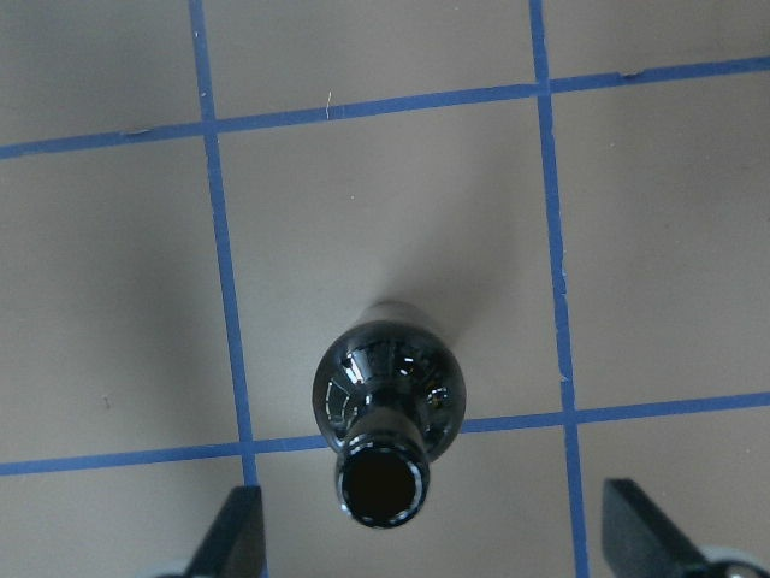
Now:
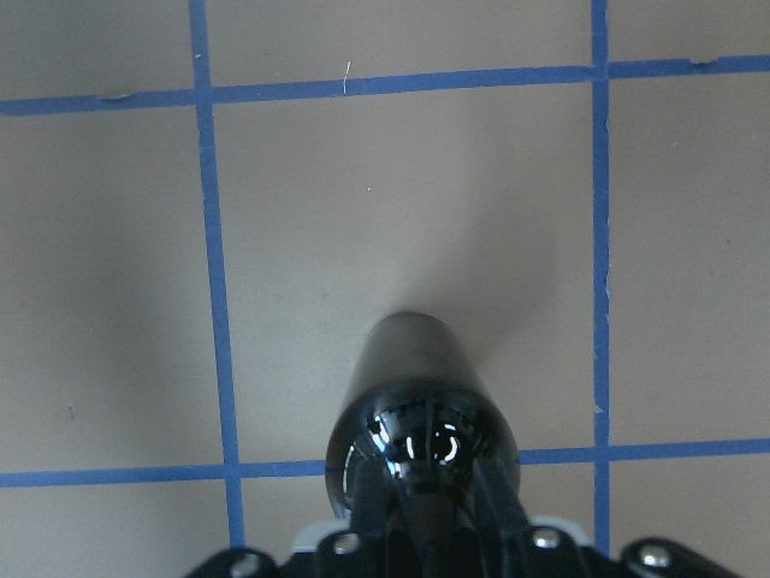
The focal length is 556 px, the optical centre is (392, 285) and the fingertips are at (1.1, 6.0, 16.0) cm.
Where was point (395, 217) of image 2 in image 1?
[375, 220]
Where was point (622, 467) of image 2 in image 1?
[589, 429]
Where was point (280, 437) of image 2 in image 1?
[287, 416]
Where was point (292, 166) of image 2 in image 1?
[287, 182]
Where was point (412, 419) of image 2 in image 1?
[377, 353]
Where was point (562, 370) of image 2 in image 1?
[529, 345]
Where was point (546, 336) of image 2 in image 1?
[513, 316]
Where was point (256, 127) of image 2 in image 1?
[255, 150]
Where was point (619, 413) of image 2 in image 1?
[582, 381]
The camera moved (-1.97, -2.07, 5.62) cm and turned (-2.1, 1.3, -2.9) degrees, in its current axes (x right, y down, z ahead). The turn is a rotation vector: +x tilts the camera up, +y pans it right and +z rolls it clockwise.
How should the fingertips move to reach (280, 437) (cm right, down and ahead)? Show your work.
Same point in image 1: (287, 416)
Lens distortion: small
Corrected for the turn = (287, 416) rotated by (2.1, -1.3, 2.9) degrees = (269, 389)
Parallax in y = 389 - 437 = -48 px
Pixels from centre = 389 - 285 = 104 px
Depth = (focal length * move down - pixels from centre * move ahead) / parallax = (556 * (-2.07) - 104 * 5.62) / (-48) = (-1150.92 - 584.48) / (-48) = -1735.4 / (-48) = 36.2 cm
Right of the camera = (x - centre x) * depth / focal length = (280 - 392) * 36.2 / 556 = -7.3 cm
Down from the camera = (y - centre y) * depth / focal length = (437 - 285) * 36.2 / 556 = 9.9 cm
Offset = (right, down, depth) - fingertips = (-7.3, 9.9, 36.2) - (1.1, 6.0, 16.0) = (-8.4, 3.9, 20.2) cm
If I closed now, would that point be between the fingertips? no
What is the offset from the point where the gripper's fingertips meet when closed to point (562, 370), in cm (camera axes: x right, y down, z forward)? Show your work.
Same point in image 1: (529, 345)
Lens distortion: small
Corrected for the turn = (529, 345) rotated by (2.1, -1.3, 2.9) degrees = (513, 331)
Parallax in x = 513 - 562 = -49 px
Pixels from centre = 513 - 392 = 121 px
Depth = (focal length * move right - pixels from centre * move ahead) / parallax = (556 * (-1.97) - 121 * 5.62) / (-49) = (-1095.32 - 680.02) / (-49) = -1775.34 / (-49) = 36.2 cm
Right of the camera = (x - centre x) * depth / focal length = (562 - 392) * 36.2 / 556 = 11.1 cm
Down from the camera = (y - centre y) * depth / focal length = (370 - 285) * 36.2 / 556 = 5.5 cm
Offset = (right, down, depth) - fingertips = (11.1, 5.5, 36.2) - (1.1, 6.0, 16.0) = (10.0, -0.5, 20.2) cm
If I closed now, would that point be between the fingertips? no
